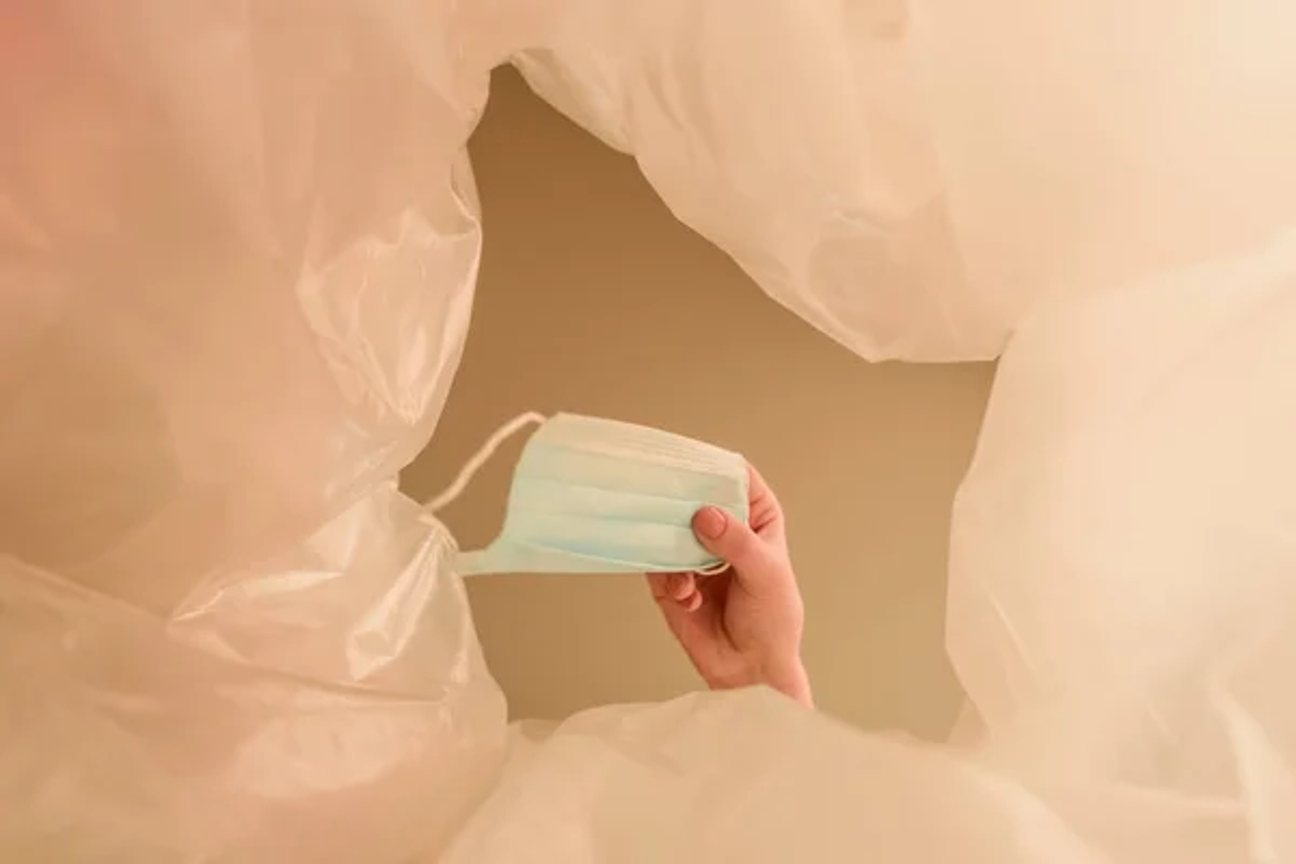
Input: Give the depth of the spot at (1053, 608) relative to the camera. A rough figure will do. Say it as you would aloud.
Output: Nine hundred forty-one millimetres.
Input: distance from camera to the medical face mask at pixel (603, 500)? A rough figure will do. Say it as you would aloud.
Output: One thousand thirty-four millimetres.
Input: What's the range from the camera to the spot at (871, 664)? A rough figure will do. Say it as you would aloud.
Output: One thousand three hundred forty millimetres.
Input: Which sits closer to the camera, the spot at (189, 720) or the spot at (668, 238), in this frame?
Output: The spot at (189, 720).
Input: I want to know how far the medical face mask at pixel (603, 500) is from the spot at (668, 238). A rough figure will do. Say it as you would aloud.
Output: Two hundred ninety-one millimetres.
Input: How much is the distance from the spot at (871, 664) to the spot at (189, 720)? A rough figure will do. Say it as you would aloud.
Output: Five hundred forty-four millimetres.
